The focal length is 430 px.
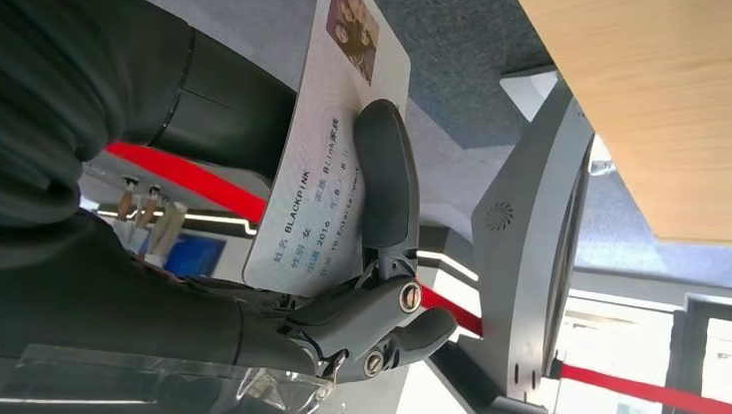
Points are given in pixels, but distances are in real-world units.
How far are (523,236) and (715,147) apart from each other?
2.950 feet

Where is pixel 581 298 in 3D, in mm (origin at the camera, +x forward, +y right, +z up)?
(3233, 1664, -707)

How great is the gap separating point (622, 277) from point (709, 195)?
10.062 ft

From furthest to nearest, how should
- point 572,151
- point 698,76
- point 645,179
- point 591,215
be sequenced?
point 591,215, point 572,151, point 645,179, point 698,76

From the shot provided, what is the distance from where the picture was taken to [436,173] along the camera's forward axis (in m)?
2.383

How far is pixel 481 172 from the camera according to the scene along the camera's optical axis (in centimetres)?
217.2

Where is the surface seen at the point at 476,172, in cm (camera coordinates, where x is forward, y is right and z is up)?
(219.5, 56.8, 17.9)

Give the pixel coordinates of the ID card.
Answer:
[328, 137]

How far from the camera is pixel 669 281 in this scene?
280.1cm

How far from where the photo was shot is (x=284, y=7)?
161.8 cm

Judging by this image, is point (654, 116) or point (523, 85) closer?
point (654, 116)

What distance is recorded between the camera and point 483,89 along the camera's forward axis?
1586 mm

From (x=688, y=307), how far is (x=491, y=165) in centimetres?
190.2

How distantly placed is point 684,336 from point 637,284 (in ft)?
1.351

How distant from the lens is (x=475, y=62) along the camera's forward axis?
1471mm

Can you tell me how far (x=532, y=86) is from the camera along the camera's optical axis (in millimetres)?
1457

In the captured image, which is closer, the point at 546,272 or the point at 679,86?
the point at 679,86

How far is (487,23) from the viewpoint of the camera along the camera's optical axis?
1.298 m
